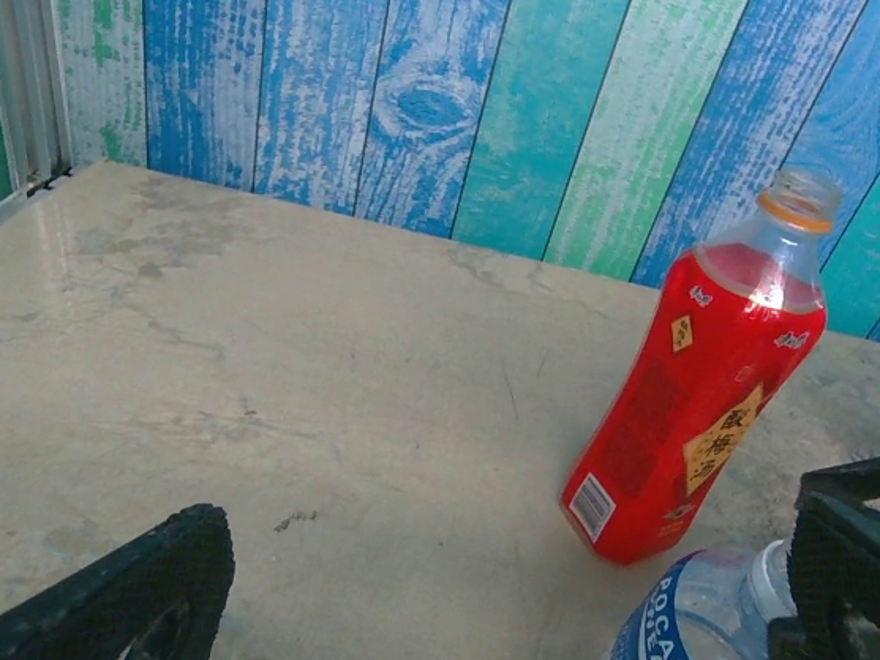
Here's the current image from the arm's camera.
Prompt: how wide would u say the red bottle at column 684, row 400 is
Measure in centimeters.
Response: Best guess: 6.3 cm.

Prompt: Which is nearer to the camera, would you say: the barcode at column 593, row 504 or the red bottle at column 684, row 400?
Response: The red bottle sits closer.

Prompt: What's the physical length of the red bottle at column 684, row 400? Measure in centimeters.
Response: Probably 21.4 cm.

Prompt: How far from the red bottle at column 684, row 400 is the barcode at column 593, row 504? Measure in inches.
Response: It's about 3.5 in.

